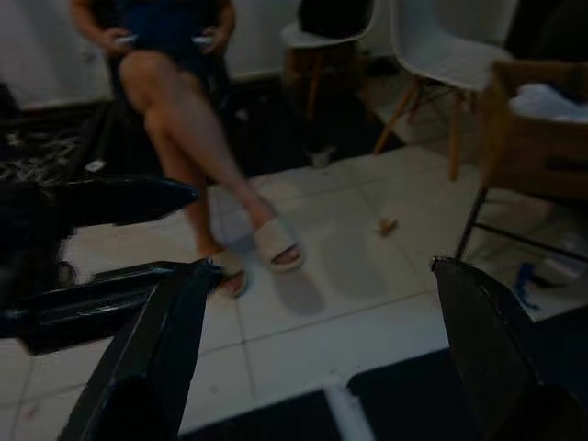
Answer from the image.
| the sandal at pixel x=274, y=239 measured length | 130 mm. |
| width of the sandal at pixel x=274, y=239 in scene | 88 mm. |
